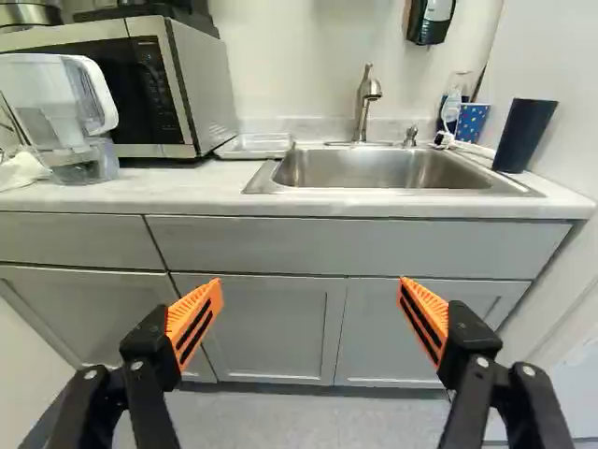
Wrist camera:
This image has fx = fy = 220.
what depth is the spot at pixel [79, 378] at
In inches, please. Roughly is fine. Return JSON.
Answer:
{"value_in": 4}
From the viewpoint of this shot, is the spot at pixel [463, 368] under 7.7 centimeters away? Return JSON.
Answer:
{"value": false}
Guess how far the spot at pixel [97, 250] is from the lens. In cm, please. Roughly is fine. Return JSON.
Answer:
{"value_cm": 53}
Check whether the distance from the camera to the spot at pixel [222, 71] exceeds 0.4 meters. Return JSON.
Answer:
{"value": true}
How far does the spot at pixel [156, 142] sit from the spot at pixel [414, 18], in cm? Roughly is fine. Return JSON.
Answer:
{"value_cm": 89}
